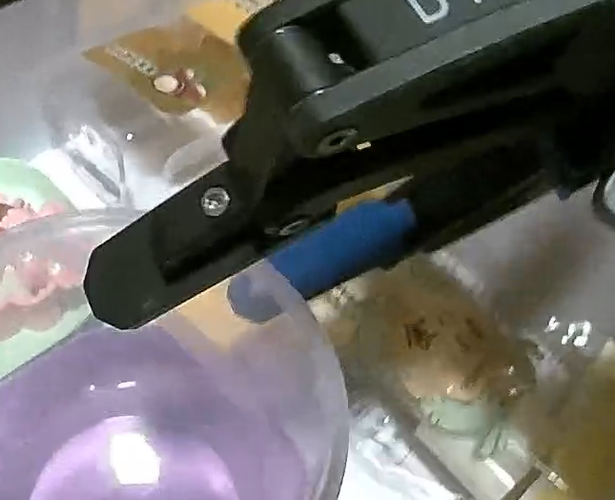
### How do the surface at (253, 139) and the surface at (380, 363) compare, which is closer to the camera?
The surface at (253, 139).

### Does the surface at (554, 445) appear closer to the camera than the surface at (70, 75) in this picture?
Yes.

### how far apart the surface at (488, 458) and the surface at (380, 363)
5.5 cm.

